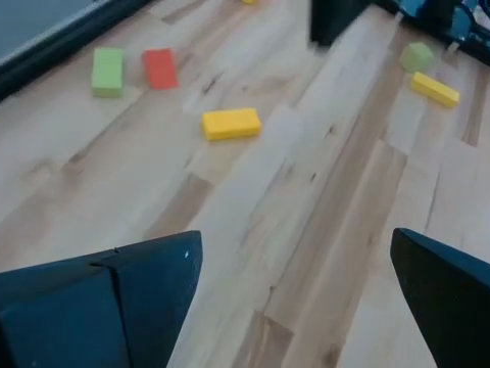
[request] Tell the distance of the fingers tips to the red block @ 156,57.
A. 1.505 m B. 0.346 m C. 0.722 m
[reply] B. 0.346 m
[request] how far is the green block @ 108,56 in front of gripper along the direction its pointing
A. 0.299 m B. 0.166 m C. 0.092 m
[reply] A. 0.299 m
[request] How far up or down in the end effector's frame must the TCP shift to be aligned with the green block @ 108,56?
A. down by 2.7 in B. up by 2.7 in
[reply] B. up by 2.7 in
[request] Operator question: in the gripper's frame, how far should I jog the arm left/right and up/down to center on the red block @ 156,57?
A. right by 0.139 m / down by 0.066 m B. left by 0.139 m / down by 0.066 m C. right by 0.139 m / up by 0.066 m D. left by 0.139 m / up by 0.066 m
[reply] D. left by 0.139 m / up by 0.066 m
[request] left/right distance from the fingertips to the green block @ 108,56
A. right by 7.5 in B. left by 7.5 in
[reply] B. left by 7.5 in
